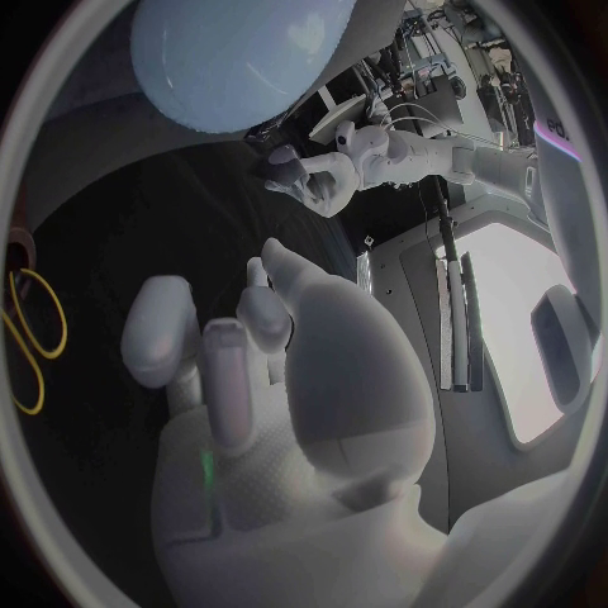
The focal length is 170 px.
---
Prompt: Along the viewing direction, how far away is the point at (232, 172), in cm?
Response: I'd estimate 85.9 cm.

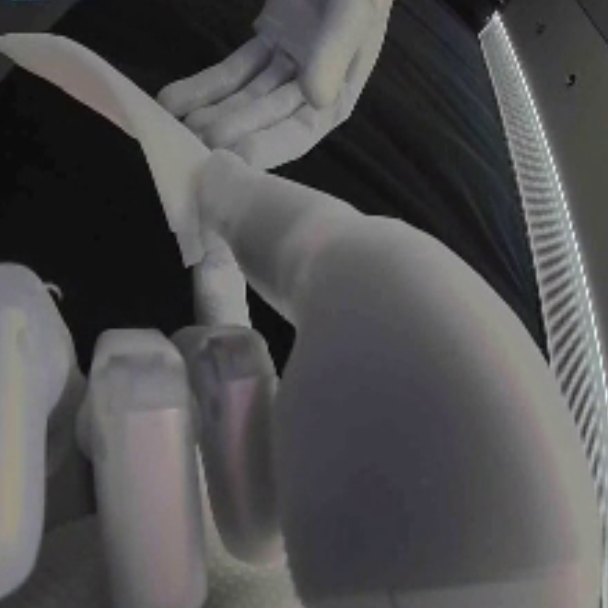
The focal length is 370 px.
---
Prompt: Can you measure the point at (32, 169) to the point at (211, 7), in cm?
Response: Roughly 71.7 cm in a straight line.

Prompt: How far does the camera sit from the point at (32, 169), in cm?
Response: Depth: 55.8 cm.

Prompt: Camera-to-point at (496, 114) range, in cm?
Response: 206.6 cm or so.

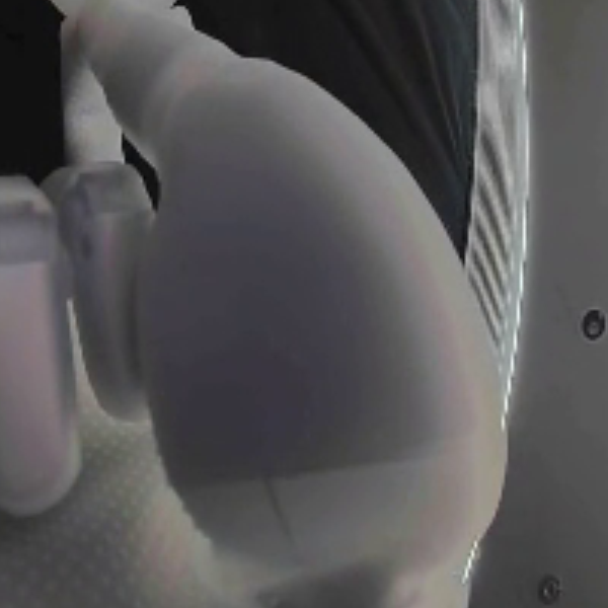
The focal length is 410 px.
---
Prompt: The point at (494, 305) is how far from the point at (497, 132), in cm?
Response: 58.8 cm

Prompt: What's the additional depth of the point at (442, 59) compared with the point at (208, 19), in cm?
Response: My estimate is 77.8 cm.

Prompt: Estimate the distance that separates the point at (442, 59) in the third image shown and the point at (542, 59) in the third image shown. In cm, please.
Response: The distance is about 56.3 cm.

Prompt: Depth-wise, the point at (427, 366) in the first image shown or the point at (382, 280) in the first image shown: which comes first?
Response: The point at (427, 366) in the first image shown, it seems.

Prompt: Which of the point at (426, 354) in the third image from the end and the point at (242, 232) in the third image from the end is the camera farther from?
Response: It would be the point at (426, 354) in the third image from the end.

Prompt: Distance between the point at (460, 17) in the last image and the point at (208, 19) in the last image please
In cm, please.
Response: Roughly 143.7 cm in a straight line.

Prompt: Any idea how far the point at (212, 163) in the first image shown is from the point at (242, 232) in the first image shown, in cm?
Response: I'd say 36.7 cm.

